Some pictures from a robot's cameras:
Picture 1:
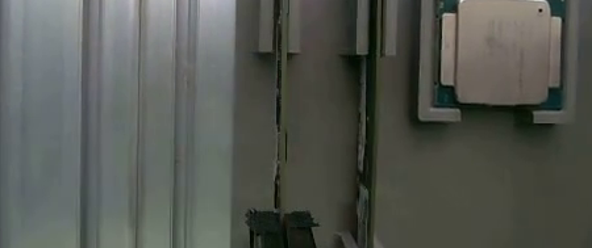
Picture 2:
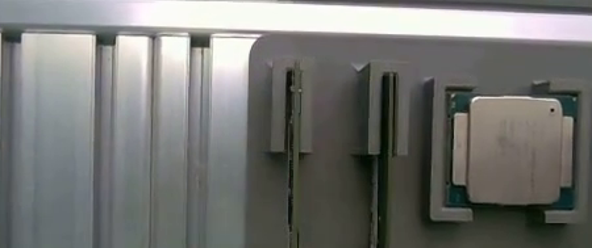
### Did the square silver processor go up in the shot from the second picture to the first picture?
yes

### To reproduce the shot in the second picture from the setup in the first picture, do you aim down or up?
up

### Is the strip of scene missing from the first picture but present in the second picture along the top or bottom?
top

